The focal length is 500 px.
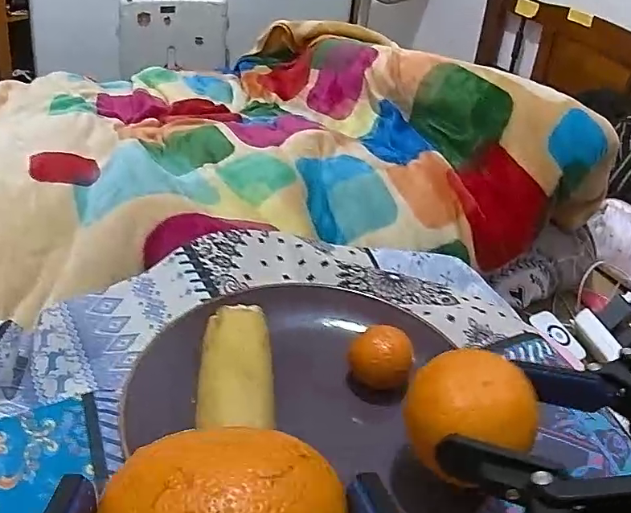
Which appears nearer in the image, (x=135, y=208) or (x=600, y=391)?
(x=600, y=391)

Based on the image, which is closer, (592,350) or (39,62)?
(592,350)

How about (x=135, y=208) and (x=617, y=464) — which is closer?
(x=617, y=464)

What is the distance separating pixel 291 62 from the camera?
3.398ft

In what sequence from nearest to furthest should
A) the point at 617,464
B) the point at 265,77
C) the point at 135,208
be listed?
the point at 617,464 → the point at 135,208 → the point at 265,77

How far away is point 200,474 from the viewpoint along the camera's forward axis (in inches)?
3.74

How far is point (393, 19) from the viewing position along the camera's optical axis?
190.0 cm

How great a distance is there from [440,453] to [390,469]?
2.22 inches

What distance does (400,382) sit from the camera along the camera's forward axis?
0.264m

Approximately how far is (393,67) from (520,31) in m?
0.983

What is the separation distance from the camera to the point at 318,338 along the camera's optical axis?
0.297m

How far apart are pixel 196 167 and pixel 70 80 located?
0.459m

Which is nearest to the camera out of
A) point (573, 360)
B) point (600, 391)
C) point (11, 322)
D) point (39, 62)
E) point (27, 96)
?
point (600, 391)

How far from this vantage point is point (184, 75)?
3.229 ft

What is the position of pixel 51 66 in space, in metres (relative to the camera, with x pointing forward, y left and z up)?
(1.612, 0.951, 0.783)

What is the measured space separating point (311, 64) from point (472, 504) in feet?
2.938

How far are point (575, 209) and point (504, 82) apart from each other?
23.4cm

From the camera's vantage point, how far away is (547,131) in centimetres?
60.6

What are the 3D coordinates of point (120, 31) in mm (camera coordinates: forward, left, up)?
(1415, 584, 765)

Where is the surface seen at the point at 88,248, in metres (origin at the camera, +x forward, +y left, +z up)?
(0.388, 0.189, 0.012)

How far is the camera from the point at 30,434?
0.211 metres

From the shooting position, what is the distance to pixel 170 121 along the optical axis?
2.321 feet

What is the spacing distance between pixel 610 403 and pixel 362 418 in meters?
0.131
